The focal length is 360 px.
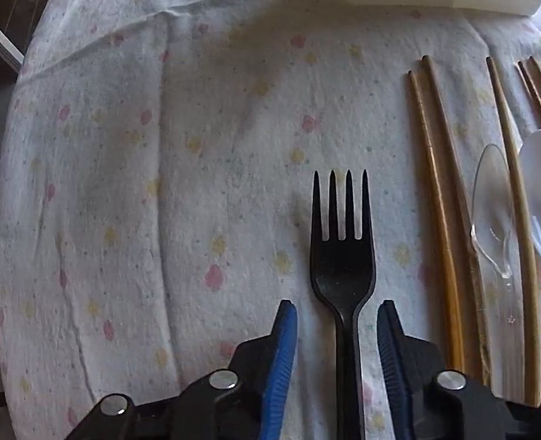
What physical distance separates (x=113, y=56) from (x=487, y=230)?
0.225m

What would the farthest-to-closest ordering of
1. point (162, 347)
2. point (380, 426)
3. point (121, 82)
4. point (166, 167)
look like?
point (121, 82), point (166, 167), point (162, 347), point (380, 426)

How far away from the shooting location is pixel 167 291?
0.494 ft

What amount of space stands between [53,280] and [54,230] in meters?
0.026

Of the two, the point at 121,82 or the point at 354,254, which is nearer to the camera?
the point at 354,254

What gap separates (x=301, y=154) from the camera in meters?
0.157

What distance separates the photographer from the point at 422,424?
6.4 cm

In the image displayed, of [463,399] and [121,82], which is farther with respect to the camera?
[121,82]

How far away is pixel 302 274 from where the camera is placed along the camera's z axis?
144mm

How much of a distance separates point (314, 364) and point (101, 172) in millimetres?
136

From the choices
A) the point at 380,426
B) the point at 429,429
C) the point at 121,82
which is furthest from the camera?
the point at 121,82

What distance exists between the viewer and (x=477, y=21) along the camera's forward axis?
0.163m

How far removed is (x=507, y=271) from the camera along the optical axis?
13.0 centimetres

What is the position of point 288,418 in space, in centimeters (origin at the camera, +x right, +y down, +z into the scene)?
(0.5, 7.9, 13.0)

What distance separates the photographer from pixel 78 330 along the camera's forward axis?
153mm

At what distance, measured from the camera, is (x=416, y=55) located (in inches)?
6.37

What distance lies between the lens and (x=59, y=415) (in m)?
0.144

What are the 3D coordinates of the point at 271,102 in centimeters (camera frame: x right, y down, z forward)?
(-0.1, -5.5, 16.5)

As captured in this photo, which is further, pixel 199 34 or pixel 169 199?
pixel 199 34

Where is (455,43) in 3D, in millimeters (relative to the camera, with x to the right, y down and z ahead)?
(96, -97, 161)

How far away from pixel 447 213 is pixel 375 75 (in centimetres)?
7.6

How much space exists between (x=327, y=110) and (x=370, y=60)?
0.123 ft

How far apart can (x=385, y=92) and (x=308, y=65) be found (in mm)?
41
